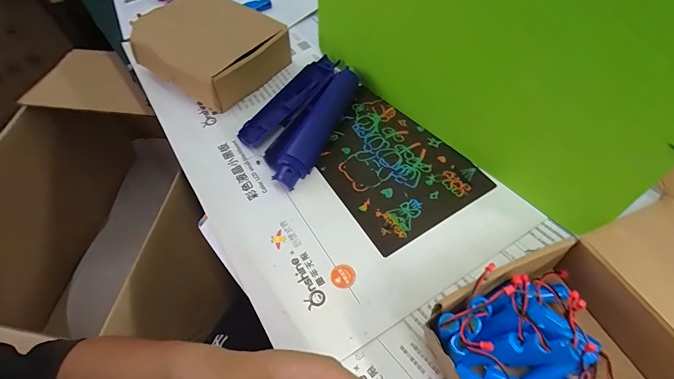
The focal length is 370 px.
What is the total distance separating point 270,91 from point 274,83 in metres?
0.021

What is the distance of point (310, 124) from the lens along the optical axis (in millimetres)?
407

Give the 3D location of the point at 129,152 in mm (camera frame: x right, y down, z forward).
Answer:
(-521, -92, 920)

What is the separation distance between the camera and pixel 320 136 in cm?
41.8

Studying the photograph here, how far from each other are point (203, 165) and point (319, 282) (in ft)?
0.636

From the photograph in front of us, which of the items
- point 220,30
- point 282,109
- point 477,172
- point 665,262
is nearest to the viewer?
point 665,262

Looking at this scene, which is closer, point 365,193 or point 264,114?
point 365,193

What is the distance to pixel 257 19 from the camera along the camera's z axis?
0.668m

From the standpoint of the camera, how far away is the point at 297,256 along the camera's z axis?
353 millimetres

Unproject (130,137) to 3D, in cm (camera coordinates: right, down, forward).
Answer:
(-49.8, -12.5, 88.5)

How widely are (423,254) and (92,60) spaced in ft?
2.222

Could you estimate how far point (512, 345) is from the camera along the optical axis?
26.1 centimetres

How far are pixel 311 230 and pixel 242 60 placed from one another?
0.216 metres

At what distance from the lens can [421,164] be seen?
0.403 metres

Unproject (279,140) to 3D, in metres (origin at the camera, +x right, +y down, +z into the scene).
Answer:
(-0.064, -0.054, 0.409)

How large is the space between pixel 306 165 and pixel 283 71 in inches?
6.68

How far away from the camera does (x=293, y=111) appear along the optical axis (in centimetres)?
43.4

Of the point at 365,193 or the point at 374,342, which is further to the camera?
the point at 365,193

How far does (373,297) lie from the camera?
0.329m

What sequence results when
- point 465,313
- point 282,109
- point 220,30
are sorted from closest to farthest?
point 465,313 < point 282,109 < point 220,30

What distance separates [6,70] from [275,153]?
94.5cm

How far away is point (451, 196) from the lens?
1.249 ft

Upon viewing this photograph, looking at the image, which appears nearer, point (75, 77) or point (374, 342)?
point (374, 342)
